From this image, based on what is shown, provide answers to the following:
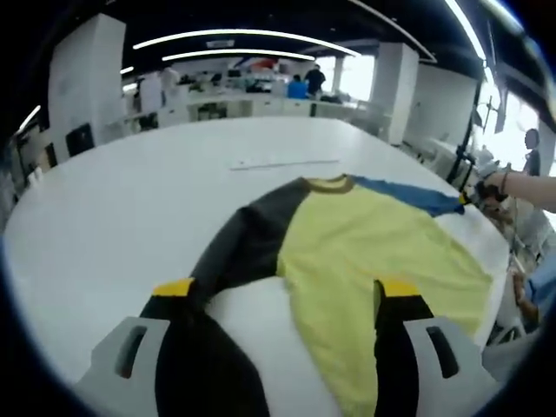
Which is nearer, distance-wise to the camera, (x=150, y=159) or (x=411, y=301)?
(x=411, y=301)

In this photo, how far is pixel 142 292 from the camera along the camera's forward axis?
6.17 inches

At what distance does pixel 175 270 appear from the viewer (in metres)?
0.19

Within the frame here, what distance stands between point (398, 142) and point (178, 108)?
448.1cm

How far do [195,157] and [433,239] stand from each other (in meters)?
0.59

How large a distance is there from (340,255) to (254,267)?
0.11m

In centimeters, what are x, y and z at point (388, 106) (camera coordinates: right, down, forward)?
(237.5, -228.1, 330.5)

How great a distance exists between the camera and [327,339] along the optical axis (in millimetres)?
147

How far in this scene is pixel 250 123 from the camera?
77.3 centimetres

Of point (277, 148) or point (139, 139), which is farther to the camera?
point (139, 139)

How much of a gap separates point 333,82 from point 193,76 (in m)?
4.31

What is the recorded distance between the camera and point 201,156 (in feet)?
1.51

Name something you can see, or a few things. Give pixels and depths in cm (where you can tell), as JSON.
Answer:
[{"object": "white table", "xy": [96, 217]}, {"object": "blue sleeve", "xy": [408, 195], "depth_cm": 38.0}, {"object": "dark grey sleeve", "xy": [248, 248], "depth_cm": 22.9}]

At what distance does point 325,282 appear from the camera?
0.20m

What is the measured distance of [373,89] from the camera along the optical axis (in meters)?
3.60

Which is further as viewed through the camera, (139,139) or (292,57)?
(292,57)

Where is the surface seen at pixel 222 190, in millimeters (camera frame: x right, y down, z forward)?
(-118, -29, 337)

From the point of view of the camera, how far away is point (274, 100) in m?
1.97
